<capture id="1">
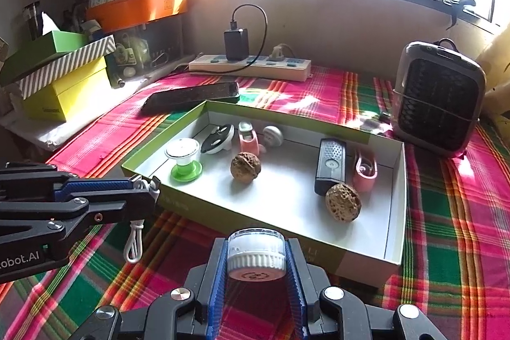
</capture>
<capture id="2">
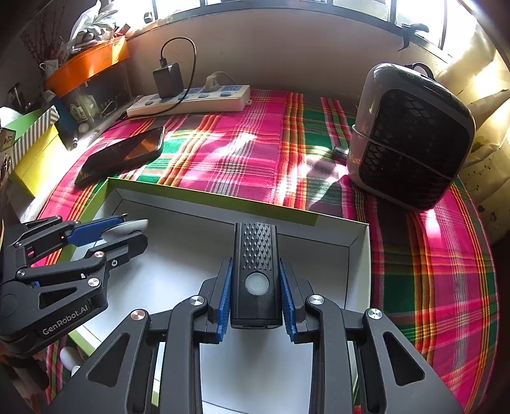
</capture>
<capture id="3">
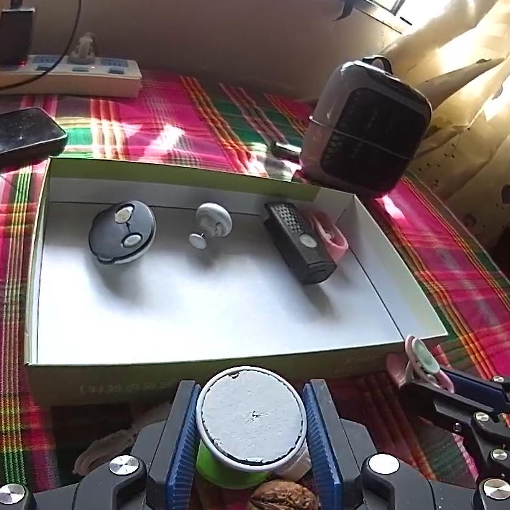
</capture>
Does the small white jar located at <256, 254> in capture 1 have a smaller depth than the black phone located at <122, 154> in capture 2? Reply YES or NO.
YES

